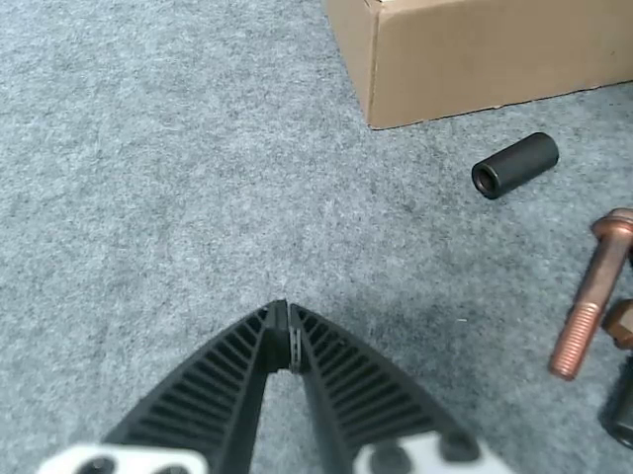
Which of these two is further from the camera: the bolt @ (592,297), the spot at (363,421)? Return JSON. Answer: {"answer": "bolt @ (592,297)"}
depth of the sleeve @ (514,164)
In cm, please. Return JSON. Answer: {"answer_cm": 19.5}
Not the pixel distance, the real one: how far is the bolt @ (592,297) from the sleeve @ (514,164)? In cm, please. Return JSON. Answer: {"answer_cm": 6.3}
Out of the spot at (62,231) and the spot at (608,427), which one is the farther away? Return JSON. Answer: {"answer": "spot at (62,231)"}
